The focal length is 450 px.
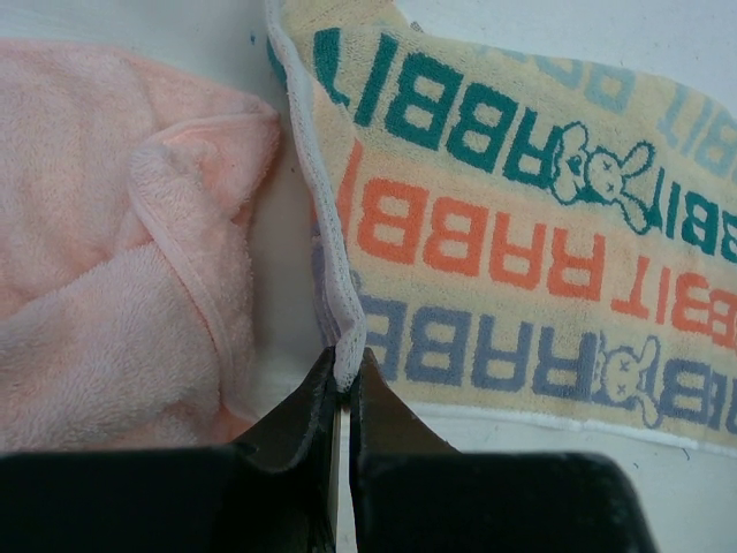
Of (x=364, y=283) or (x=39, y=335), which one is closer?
(x=39, y=335)

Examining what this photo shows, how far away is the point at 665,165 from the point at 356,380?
29.3cm

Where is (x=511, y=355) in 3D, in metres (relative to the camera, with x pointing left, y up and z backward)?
(-0.076, -0.042, -0.251)

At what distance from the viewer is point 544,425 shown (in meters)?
0.261

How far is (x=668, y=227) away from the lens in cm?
30.1

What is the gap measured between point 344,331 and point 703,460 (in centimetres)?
32.2

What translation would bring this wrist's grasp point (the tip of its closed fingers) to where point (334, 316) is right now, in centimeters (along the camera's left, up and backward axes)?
(0.5, 1.3, 0.9)

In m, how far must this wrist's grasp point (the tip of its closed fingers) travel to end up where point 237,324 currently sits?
0.046

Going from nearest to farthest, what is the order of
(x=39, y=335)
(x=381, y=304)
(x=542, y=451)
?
1. (x=39, y=335)
2. (x=381, y=304)
3. (x=542, y=451)

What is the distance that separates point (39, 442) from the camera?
11.7 centimetres

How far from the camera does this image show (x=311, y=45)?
0.206 meters

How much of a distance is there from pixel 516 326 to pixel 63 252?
219 mm

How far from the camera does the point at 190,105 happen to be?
193 millimetres

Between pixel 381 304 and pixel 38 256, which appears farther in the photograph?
pixel 381 304

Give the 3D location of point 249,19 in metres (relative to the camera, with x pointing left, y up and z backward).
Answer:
(0.059, 0.122, -0.207)

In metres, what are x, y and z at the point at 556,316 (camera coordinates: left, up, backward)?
(-0.106, -0.021, -0.263)

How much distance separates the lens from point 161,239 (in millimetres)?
146

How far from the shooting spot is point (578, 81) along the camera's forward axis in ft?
0.892

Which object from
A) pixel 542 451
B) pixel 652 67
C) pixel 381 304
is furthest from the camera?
pixel 652 67

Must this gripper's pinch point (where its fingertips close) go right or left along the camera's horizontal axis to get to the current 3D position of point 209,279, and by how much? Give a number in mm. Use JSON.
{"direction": "left", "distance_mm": 49}

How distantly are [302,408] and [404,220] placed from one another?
0.147 meters

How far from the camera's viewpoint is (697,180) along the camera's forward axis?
0.314 metres

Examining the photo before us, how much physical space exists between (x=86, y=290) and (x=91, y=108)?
0.085 meters

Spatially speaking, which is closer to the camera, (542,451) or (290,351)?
(290,351)

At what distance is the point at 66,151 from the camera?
0.574 ft

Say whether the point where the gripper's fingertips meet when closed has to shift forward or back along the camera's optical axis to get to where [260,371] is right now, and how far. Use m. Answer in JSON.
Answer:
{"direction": "forward", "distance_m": 0.054}

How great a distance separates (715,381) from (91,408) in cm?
38.0
